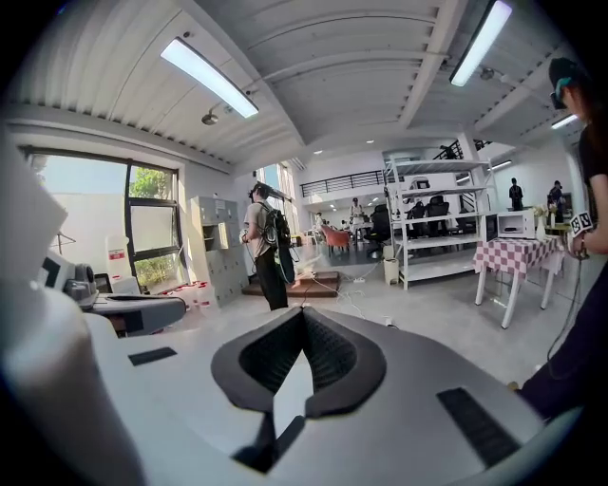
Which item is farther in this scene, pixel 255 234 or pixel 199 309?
pixel 199 309

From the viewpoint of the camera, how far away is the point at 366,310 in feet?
5.063

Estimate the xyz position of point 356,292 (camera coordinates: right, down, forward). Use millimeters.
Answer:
(781, 787, 2031)

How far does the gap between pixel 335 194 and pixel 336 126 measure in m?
3.263

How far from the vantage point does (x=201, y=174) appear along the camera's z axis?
2.304 m

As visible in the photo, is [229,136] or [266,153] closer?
[229,136]

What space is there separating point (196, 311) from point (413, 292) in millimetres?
3180

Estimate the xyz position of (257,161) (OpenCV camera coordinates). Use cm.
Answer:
(-102.2, -171.9, 279.4)

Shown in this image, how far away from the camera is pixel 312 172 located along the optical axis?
5.382 m

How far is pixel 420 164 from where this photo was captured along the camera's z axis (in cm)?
160.0

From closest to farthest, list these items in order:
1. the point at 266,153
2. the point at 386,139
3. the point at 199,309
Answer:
1. the point at 199,309
2. the point at 386,139
3. the point at 266,153

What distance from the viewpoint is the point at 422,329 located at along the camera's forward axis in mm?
996

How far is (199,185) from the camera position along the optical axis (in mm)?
2251

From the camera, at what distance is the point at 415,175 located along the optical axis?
6.478 feet

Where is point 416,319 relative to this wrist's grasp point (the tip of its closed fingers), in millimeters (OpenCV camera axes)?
(1169, 767, 1055)

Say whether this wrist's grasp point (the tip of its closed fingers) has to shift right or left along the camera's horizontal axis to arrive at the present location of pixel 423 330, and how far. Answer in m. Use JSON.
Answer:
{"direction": "right", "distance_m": 1.112}

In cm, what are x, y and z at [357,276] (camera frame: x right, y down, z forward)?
(96.6, 65.8, 250.5)

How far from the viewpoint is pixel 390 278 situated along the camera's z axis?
2.070 meters

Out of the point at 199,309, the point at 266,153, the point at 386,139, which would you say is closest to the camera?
the point at 199,309

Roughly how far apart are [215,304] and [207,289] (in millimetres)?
261

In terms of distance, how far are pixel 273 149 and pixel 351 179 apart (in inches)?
136.88

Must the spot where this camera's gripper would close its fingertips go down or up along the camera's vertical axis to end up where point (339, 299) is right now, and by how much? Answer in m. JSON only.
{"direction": "down", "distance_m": 0.783}

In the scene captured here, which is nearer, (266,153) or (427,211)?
(427,211)

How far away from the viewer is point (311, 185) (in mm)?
5548

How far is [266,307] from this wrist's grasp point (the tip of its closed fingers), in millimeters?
2165

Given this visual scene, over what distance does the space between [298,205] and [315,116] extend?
12.667 ft

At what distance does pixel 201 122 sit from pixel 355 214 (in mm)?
4551
